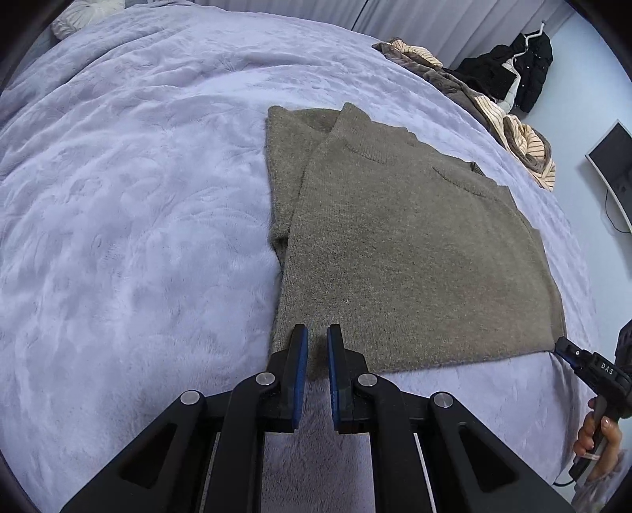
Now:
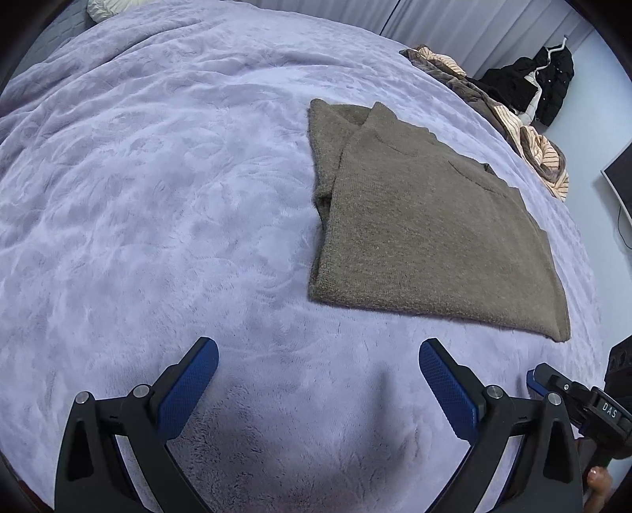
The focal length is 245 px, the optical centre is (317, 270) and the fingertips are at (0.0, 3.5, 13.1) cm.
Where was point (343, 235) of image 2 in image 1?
[301, 297]
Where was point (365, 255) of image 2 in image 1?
[332, 314]
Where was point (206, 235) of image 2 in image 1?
[147, 305]
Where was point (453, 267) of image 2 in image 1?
[443, 305]
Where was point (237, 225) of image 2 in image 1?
[179, 290]
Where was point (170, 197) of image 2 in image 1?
[108, 255]
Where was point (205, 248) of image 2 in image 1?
[147, 322]
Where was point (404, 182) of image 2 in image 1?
[380, 208]
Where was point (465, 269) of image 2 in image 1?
[458, 303]
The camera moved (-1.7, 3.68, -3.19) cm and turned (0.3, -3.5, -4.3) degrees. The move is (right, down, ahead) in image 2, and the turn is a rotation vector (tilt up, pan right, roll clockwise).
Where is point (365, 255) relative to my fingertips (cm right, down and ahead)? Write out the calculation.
Match in image 1: (332, 314)
Lens distortion: small
Corrected for the turn = (332, 314) rotated by (-0.3, 3.5, 4.3) degrees = (344, 317)
Parallax in y = 317 - 255 = 62 px
Pixels from centre = 317 - 270 = 47 px
Depth = (focal length × move down - pixels from centre × move ahead) / parallax = (245 × 3.68 - 47 × (-3.19)) / 62 = (901.6 - (-149.93)) / 62 = 1051.53 / 62 = 17.0 cm
Right of the camera = (x - centre x) × depth / focal length = (365 - 317) × 17.0 / 245 = 3.3 cm
Down from the camera = (y - centre y) × depth / focal length = (255 - 270) × 17.0 / 245 = -1.0 cm
Offset = (right, down, depth) - fingertips = (3.3, -1.0, 17.0) - (0.0, 3.5, 13.1) = (3.3, -4.5, 3.9) cm
Is that point where the fingertips would close? no
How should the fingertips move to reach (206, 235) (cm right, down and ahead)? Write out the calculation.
Match in image 1: (147, 305)
Lens distortion: too large to triangulate
Depth ≈ 14.9 cm
Right of the camera ≈ -7.4 cm
Down from the camera ≈ -2.3 cm
Offset = (right, down, depth) - fingertips = (-7.4, -2.3, 14.9) - (0.0, 3.5, 13.1) = (-7.4, -5.8, 1.8) cm
Is that point where the fingertips would close? no
